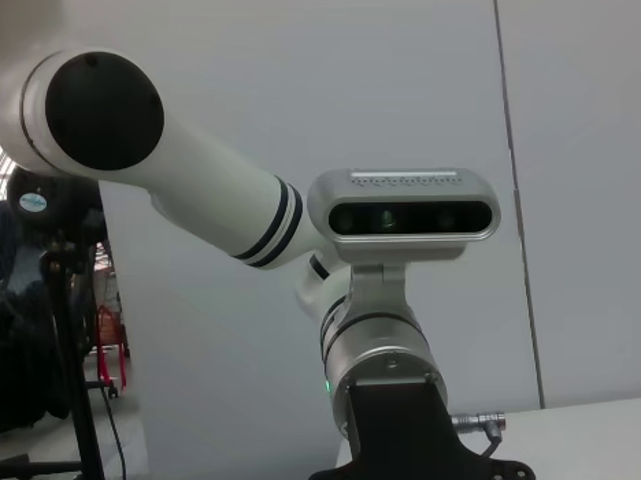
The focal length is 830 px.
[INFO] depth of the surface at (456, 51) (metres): 0.758
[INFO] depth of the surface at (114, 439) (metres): 2.905
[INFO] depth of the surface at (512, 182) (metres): 0.767
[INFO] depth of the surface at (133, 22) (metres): 0.785
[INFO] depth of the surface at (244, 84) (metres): 0.783
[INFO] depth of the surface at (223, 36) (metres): 0.779
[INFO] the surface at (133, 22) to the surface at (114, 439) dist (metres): 2.365
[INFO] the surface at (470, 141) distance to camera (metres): 0.767
